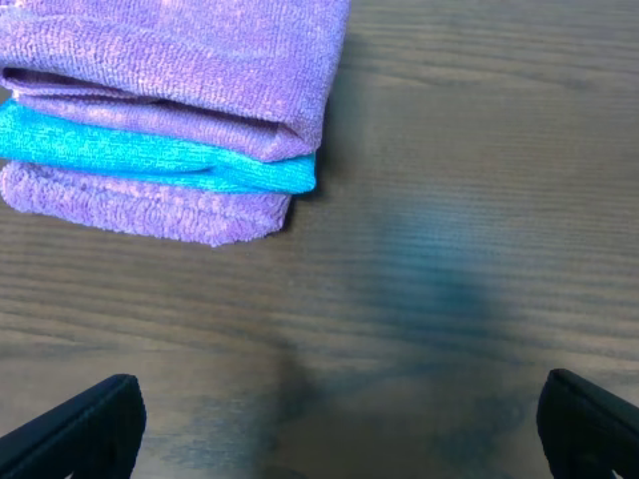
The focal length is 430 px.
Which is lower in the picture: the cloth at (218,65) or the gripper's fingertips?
The gripper's fingertips are lower in the picture.
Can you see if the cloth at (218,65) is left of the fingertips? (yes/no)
yes
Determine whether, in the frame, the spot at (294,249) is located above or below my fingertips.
The spot at (294,249) appears above the fingertips in the frame.
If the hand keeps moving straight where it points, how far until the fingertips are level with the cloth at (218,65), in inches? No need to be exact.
Close to 4 in.
